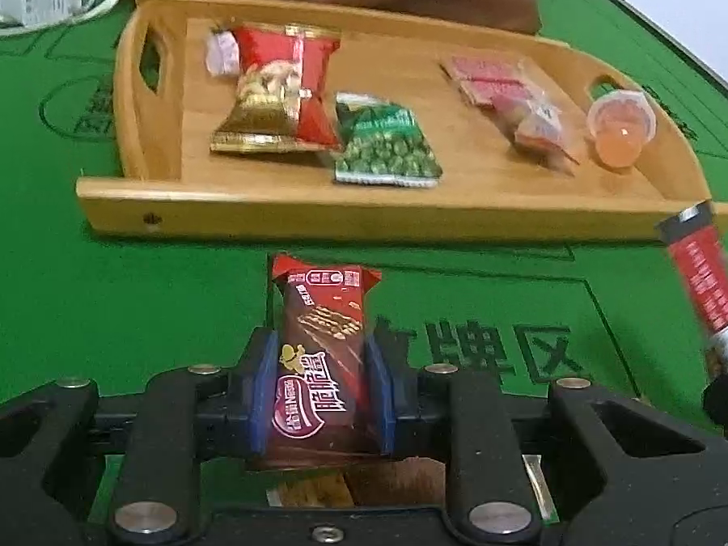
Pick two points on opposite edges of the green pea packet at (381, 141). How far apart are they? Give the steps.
Real size: about 4.4 cm
Edge pixels: (341, 139), (430, 144)
Size in pixels = sqrt((430 - 341)^2 + (144 - 139)^2) = 89 px
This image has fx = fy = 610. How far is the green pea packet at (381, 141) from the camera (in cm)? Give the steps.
Distance from the camera = focal length * real size / size in pixels = 610 * 4.4 / 89 = 30.2 cm
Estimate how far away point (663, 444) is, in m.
0.075
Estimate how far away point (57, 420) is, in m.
0.080
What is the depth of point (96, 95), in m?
0.340
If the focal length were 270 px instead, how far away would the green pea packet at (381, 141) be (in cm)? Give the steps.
Distance from the camera = focal length * real size / size in pixels = 270 * 4.4 / 89 = 13.3 cm
